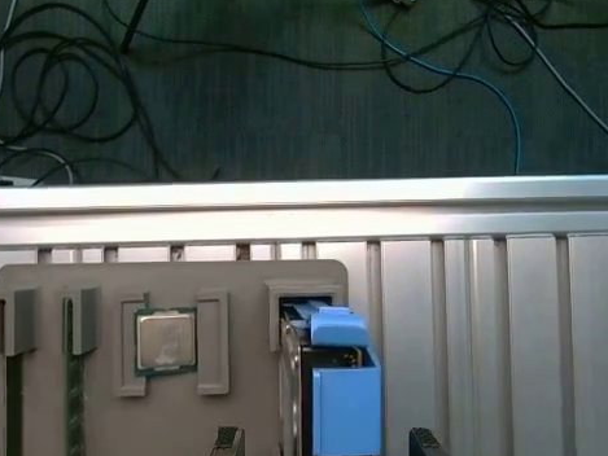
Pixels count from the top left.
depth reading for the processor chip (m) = 0.289
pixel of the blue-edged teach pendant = no blue-edged teach pendant visible
